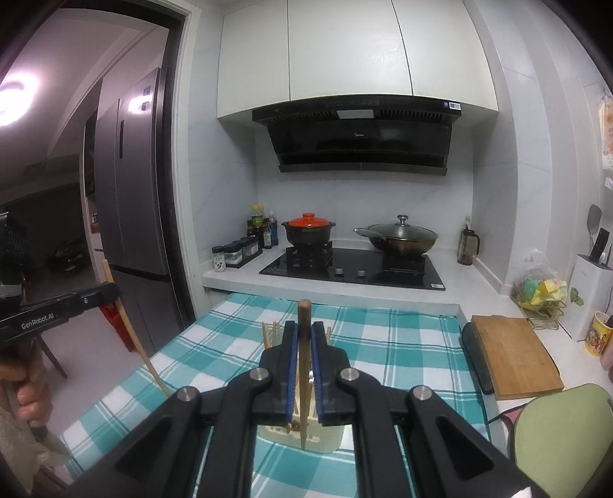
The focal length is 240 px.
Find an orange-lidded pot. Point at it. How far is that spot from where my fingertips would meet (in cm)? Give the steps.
Where the fingertips would meet: at (304, 329), depth ≈ 12.9 cm
Orange-lidded pot: at (308, 230), depth ≈ 100.6 cm
Ahead = object depth - fingertip depth = 100.6 - 12.9 = 87.7 cm
Right of the fingertips ≈ 2.6 cm
Down from the fingertips ≈ -18.5 cm
Total distance = sqrt(ahead^2 + right^2 + down^2) = sqrt(87.7^2 + 2.6^2 + (-18.5)^2) = 89.7 cm
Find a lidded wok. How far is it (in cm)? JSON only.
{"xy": [399, 236], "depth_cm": 85.6}
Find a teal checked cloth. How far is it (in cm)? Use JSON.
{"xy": [383, 345], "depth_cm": 59.6}
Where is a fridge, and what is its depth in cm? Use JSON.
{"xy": [130, 184], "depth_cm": 91.0}
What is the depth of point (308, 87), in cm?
75.4
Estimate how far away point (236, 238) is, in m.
1.210
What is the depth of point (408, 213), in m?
1.156
